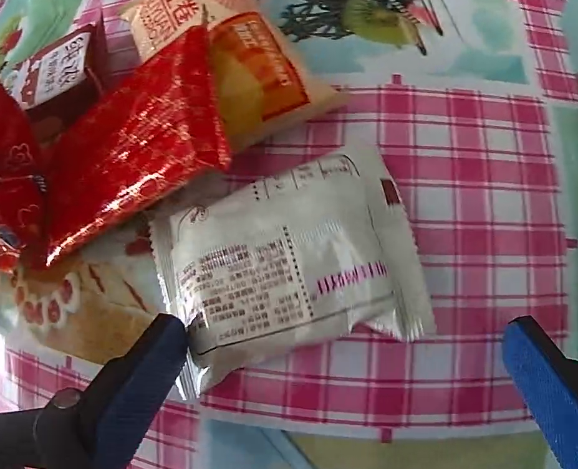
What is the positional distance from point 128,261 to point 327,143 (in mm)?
87

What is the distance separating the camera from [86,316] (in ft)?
0.45

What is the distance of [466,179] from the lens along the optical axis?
12.2cm

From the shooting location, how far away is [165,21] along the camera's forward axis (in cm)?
12.8

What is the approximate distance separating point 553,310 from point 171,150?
13.2 centimetres

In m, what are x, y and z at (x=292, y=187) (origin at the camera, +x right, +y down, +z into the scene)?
(0.001, -0.014, 0.116)

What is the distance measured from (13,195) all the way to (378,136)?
14.3 centimetres

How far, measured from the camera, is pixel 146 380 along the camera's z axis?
8.9 centimetres

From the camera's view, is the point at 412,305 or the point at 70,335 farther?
the point at 70,335

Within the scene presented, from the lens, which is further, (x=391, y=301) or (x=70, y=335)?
(x=70, y=335)

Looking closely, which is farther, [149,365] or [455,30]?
[455,30]

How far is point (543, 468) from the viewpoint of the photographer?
9.2 cm

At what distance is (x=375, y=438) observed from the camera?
0.11 metres

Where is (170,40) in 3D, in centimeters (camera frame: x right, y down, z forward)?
(-4.7, -7.2, 12.8)

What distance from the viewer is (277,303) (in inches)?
4.30

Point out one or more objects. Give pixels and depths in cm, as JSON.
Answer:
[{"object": "white packet", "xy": [285, 258], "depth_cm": 11.1}, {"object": "pink plaid tablecloth", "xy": [459, 165], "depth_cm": 12.4}]

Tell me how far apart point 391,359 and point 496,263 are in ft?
0.15

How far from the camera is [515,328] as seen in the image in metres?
0.09
